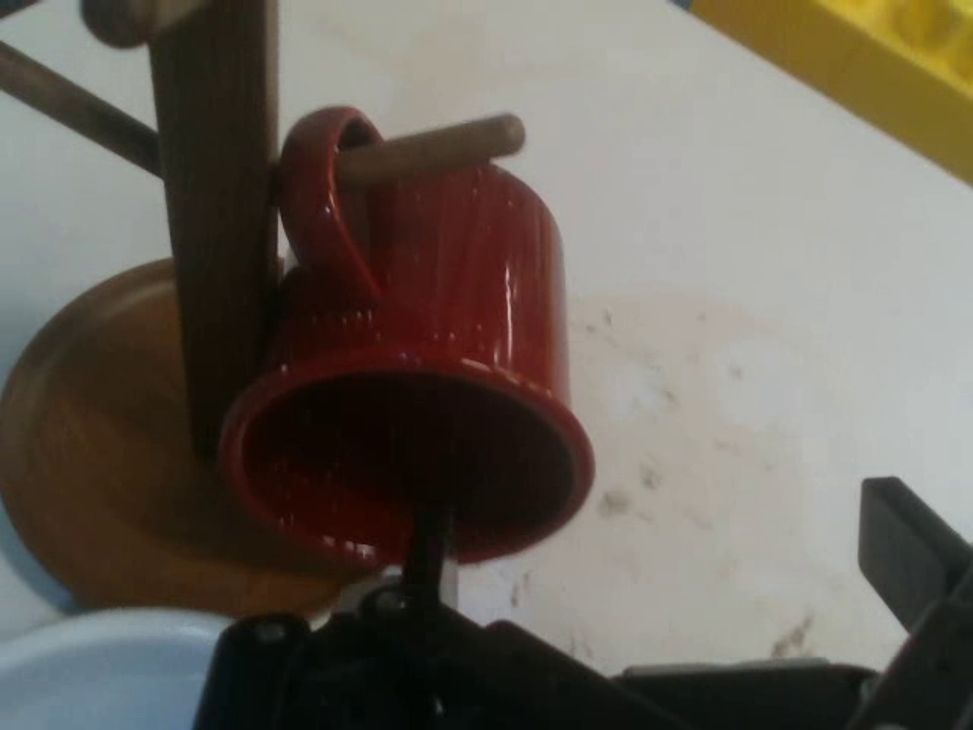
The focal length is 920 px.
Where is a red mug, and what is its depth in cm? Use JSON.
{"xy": [411, 388], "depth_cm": 31.6}
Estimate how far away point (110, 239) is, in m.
0.371
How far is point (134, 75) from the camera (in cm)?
42.5
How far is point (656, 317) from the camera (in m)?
0.417
